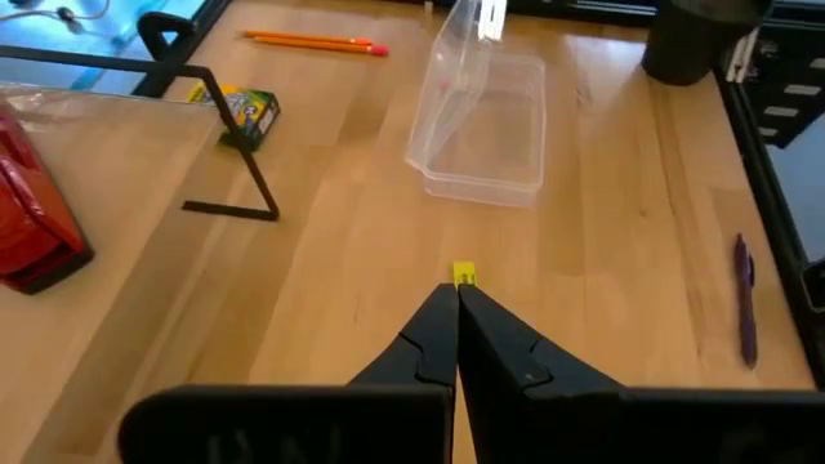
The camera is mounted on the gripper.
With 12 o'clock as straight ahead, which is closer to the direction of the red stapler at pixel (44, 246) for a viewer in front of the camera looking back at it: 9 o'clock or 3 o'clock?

3 o'clock.

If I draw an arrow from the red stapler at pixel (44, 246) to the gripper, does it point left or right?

Right.

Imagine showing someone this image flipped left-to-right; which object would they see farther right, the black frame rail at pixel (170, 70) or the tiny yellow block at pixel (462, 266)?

The black frame rail.

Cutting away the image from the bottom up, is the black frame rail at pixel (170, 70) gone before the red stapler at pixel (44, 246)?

No.

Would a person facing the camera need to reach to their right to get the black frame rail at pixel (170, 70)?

Yes.

